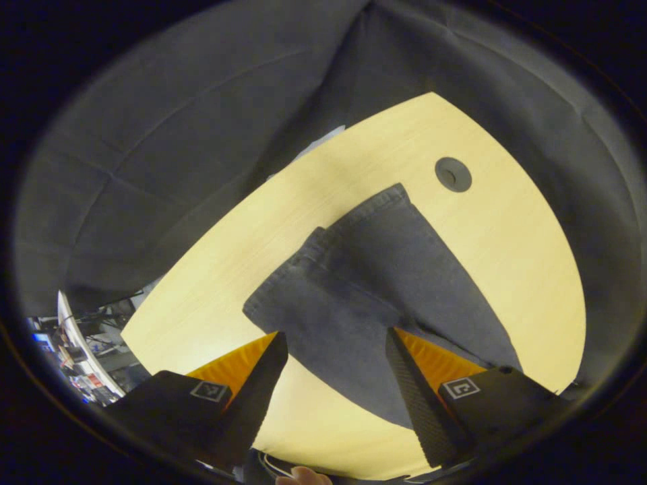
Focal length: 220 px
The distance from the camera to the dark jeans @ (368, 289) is 9.3 in.
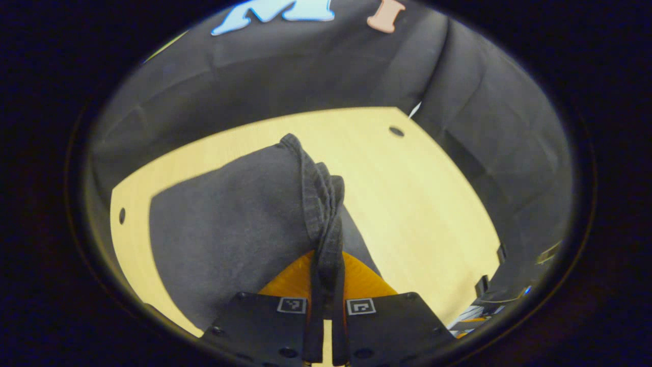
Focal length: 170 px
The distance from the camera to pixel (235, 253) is 5.1 in.
